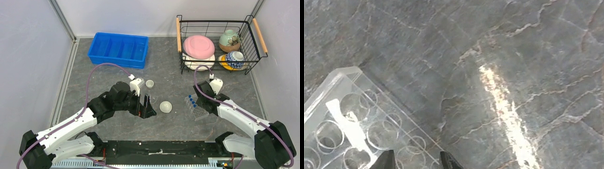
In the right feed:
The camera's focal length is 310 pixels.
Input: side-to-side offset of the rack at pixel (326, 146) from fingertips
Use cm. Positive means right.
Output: -5.6
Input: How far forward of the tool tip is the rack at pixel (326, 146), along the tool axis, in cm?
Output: 3.0
